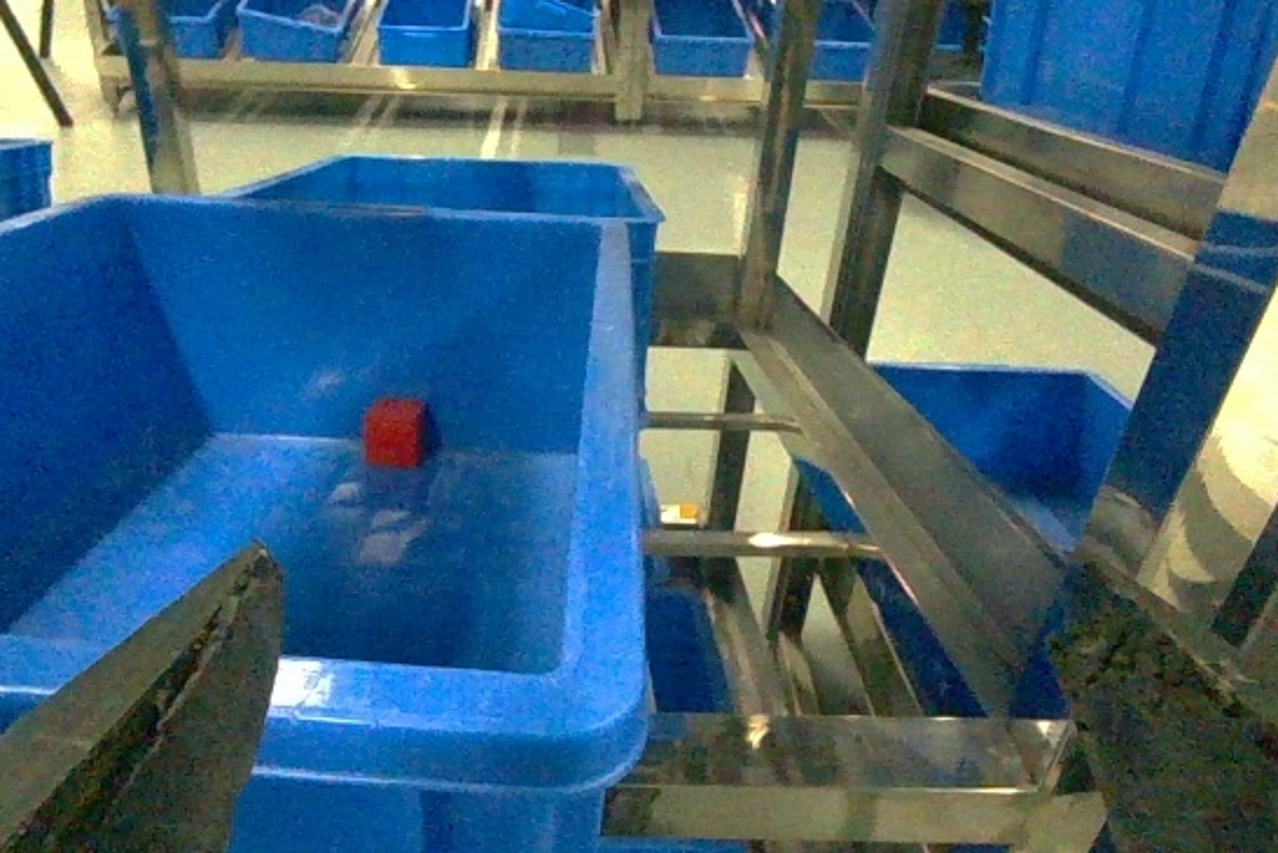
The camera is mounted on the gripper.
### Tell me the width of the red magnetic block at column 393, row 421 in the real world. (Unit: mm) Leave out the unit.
41

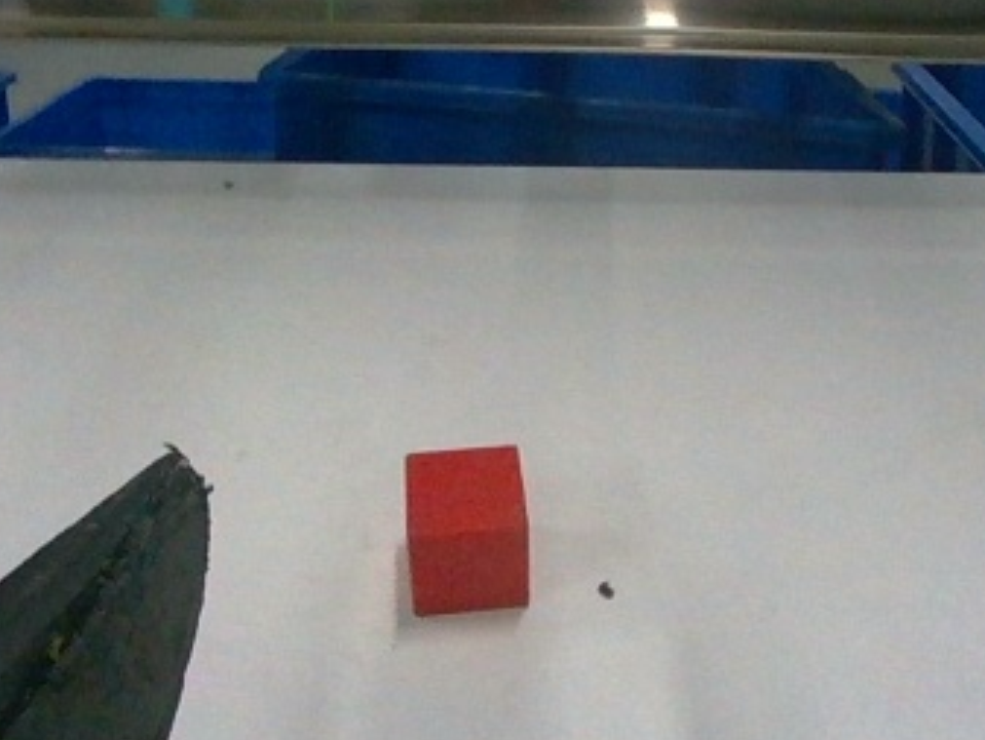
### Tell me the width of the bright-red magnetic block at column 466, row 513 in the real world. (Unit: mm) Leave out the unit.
34

